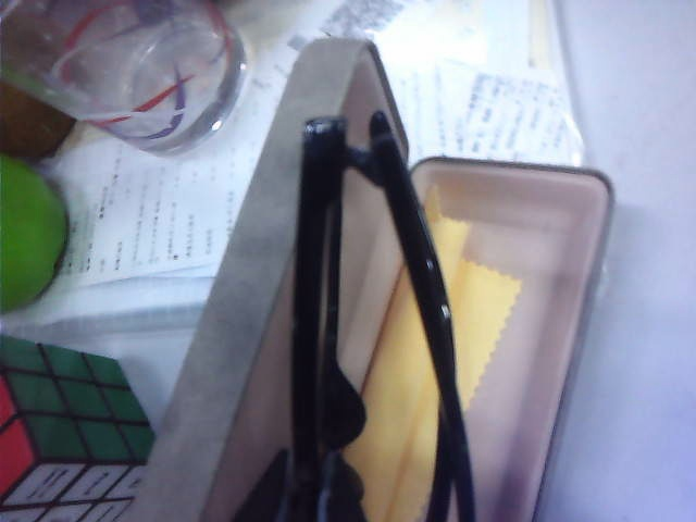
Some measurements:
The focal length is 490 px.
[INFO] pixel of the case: (251,283)
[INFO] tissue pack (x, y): tissue pack not found
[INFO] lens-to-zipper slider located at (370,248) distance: not found
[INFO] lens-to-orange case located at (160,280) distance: not in view
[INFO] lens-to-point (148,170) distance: 23.9 cm
